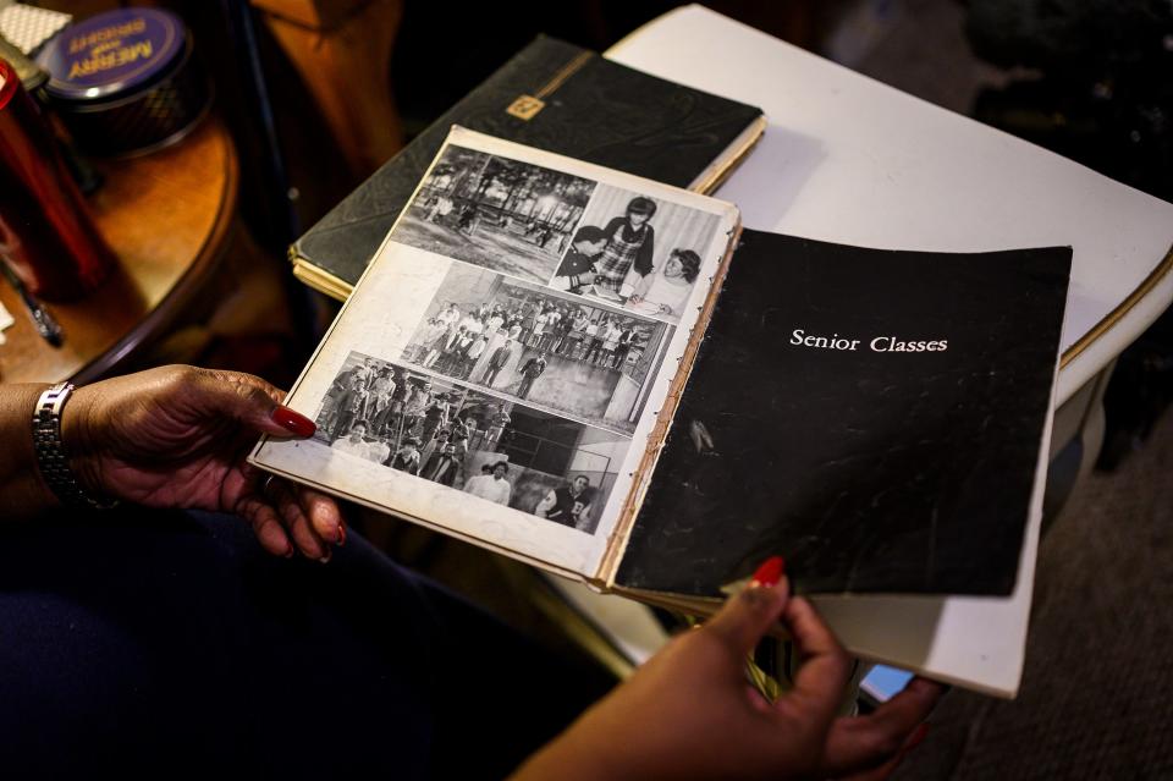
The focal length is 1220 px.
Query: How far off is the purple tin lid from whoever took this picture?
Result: Along the camera's viewing axis, the purple tin lid is 92.6 cm out.
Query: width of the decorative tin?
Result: The width across the decorative tin works out to 13.3 cm.
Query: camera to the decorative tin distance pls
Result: From the look of it, the decorative tin is 90.7 cm from the camera.
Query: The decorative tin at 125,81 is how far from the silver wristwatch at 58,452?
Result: The segment joining the silver wristwatch at 58,452 and the decorative tin at 125,81 has a length of 32.9 cm.
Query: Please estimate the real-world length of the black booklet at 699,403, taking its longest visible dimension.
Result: The real-world length of the black booklet at 699,403 comes to approximately 39.3 cm.
